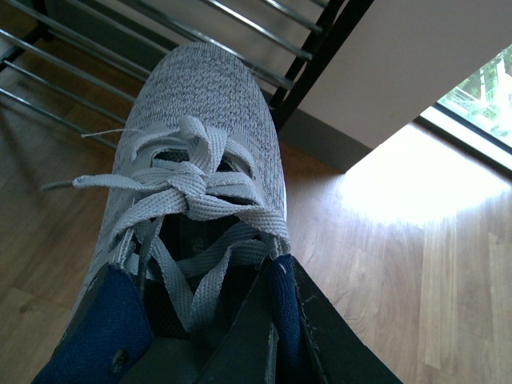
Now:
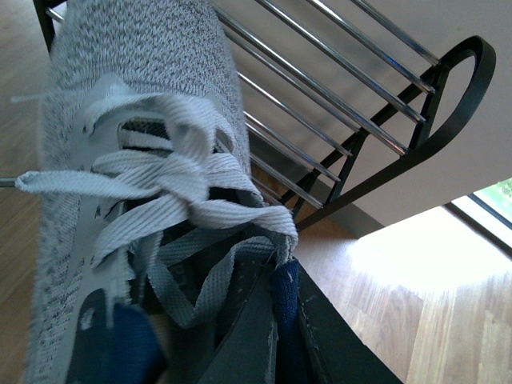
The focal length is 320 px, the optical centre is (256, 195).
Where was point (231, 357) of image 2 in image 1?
on the gripper
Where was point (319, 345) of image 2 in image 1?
on the gripper
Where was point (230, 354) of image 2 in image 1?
on the gripper
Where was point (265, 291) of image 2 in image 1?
on the gripper
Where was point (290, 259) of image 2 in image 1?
on the gripper
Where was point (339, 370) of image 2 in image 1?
on the gripper
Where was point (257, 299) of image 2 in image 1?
on the gripper
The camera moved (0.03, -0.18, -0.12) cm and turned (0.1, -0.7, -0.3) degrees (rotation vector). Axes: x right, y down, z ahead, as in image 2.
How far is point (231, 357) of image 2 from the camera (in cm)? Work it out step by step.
Match in image 1: it moves with the camera, so can't triangulate
Estimated depth ≈ 6.0 cm
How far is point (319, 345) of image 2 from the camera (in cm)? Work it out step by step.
Match in image 1: it moves with the camera, so can't triangulate
Estimated depth ≈ 6.4 cm
